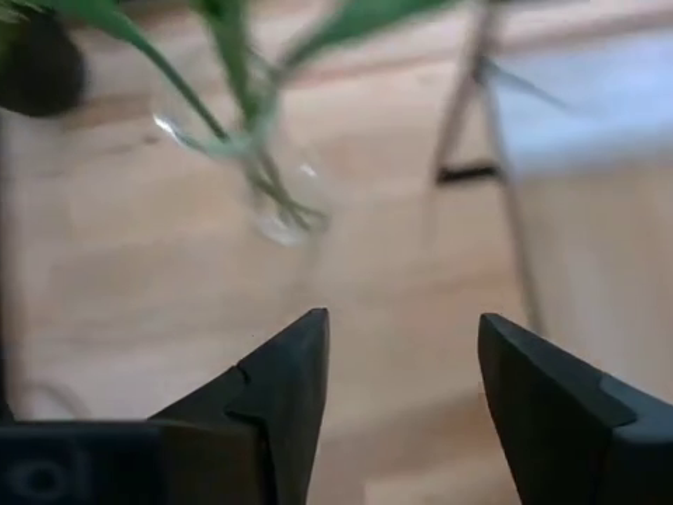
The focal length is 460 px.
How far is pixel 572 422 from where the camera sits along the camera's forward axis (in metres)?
0.06

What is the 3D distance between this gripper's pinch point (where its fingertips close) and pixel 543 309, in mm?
62

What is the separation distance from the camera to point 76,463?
0.04m

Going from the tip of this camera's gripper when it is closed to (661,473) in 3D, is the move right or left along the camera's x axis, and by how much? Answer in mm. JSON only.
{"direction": "right", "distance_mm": 18}

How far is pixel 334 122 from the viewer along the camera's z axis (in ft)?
1.04

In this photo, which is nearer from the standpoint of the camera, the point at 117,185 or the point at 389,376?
the point at 389,376

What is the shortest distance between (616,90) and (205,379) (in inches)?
10.70

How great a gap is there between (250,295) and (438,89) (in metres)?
0.19

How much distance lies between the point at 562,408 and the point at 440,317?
0.738 ft

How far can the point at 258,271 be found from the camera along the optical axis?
305 mm

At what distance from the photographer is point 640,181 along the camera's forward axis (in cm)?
14.7

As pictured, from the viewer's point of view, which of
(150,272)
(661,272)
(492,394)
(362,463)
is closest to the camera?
(492,394)

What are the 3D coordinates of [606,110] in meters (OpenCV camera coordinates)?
(0.094, -0.050, 0.151)

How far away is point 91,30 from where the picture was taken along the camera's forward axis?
343 millimetres

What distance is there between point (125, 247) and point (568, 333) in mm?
280

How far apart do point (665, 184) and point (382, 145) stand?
19.0 centimetres

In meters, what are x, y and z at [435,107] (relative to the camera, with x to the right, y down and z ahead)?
(0.068, -0.100, 0.310)

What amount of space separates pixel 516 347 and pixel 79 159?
0.34 m

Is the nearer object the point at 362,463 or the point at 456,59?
the point at 362,463

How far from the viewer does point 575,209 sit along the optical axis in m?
0.15

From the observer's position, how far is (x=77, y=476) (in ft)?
0.12

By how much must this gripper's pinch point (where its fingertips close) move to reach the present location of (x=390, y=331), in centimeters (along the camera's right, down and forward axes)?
(1.7, 3.1, 18.2)

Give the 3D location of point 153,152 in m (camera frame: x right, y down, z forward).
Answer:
(-0.127, -0.070, 0.325)

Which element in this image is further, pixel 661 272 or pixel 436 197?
pixel 436 197

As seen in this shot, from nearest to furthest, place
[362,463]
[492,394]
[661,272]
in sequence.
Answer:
[492,394] → [661,272] → [362,463]

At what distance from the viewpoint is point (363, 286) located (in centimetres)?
29.7

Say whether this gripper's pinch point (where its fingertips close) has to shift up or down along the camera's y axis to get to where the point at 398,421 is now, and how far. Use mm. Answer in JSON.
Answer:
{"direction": "down", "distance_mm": 86}
